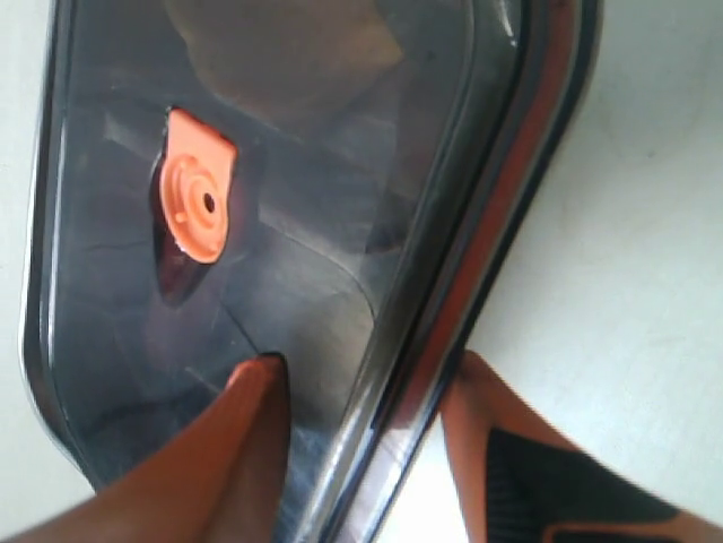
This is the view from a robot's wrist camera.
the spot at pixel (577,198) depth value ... 16.6 centimetres
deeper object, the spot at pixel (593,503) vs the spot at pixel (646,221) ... the spot at pixel (646,221)
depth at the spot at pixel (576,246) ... 16.9 centimetres
